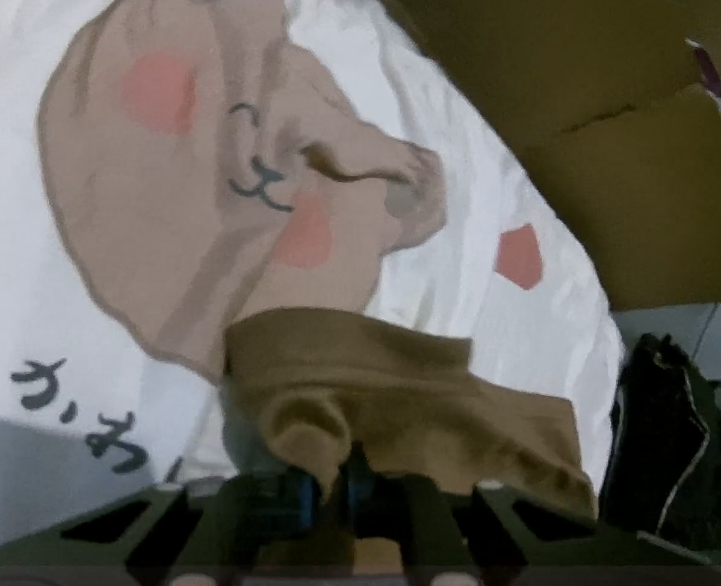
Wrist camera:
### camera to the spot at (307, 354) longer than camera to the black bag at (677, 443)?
No

